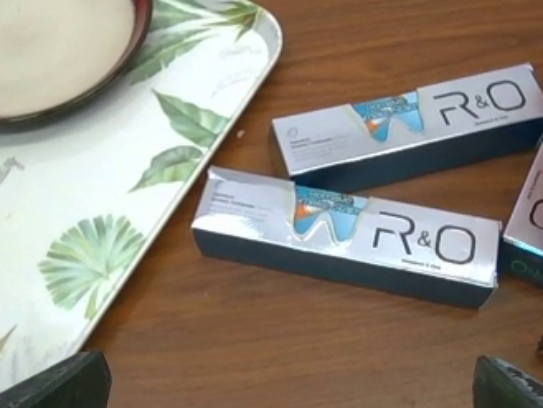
Prompt: What distance separates pixel (73, 405) from pixel (114, 364), in cm?
Response: 27.8

Prompt: Find the distance between pixel (76, 400) and pixel (93, 47). Use cm.
Response: 42.1

Prompt: Less than 20 cm between the lens and pixel (73, 405)? Return a boolean.
Response: True

